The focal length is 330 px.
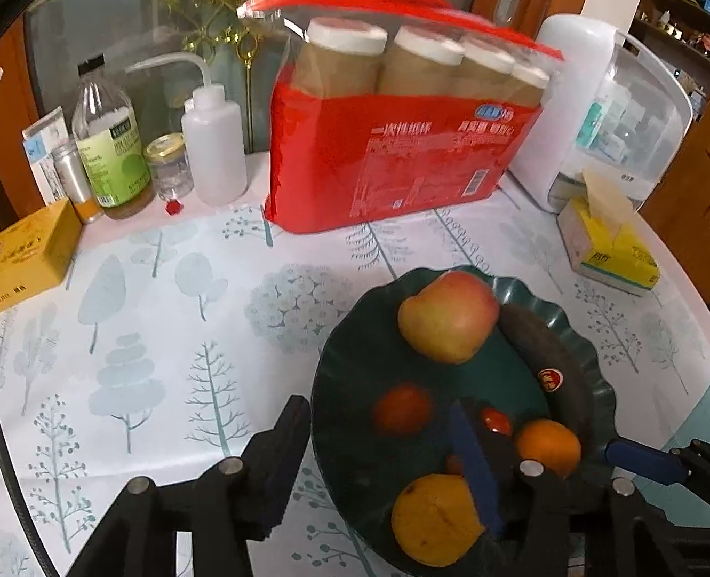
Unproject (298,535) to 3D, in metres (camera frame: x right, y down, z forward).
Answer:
(-0.037, 0.148, 0.156)

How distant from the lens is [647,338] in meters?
0.280

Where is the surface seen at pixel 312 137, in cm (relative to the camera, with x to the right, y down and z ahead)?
(-3.1, -10.9, 21.8)

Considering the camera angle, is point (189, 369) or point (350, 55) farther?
point (189, 369)

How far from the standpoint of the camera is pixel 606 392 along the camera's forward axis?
0.206 meters

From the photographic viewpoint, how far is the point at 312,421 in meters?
0.179

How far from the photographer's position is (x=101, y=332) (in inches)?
8.90

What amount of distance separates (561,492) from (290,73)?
0.254m

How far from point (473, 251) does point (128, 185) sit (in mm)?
387

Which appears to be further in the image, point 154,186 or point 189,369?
point 154,186

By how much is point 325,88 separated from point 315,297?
0.162m

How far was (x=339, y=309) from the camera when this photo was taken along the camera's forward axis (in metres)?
0.264

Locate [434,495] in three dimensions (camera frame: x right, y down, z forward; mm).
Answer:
(38, 100, 134)

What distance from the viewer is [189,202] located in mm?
338

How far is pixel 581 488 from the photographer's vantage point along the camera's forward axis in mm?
59

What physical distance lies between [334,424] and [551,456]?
139mm

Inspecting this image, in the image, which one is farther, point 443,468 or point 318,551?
point 443,468

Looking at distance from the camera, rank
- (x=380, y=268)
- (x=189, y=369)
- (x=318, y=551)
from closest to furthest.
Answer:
(x=318, y=551) → (x=189, y=369) → (x=380, y=268)

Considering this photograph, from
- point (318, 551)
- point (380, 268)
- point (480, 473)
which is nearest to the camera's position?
point (480, 473)

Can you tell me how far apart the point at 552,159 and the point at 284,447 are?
42.1cm

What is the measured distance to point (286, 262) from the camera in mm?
290

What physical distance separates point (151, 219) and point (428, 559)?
0.398 meters

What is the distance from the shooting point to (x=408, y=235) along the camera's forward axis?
0.329m
